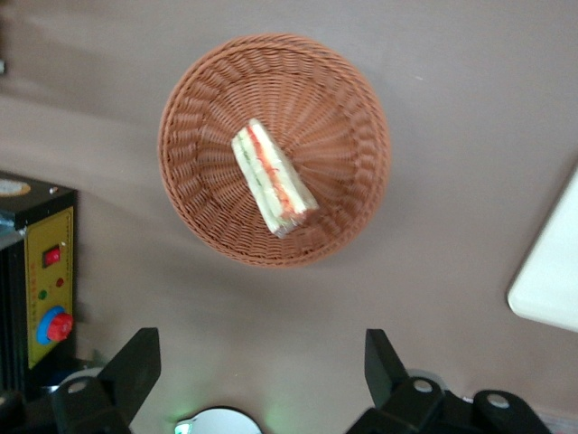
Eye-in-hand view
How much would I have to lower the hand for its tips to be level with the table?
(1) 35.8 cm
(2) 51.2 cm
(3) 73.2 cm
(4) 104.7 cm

1

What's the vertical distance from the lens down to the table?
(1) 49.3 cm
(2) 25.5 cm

1

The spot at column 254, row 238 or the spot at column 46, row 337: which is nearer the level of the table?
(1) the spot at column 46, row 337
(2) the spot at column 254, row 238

2

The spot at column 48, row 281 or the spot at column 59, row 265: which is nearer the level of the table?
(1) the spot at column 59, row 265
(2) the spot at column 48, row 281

1

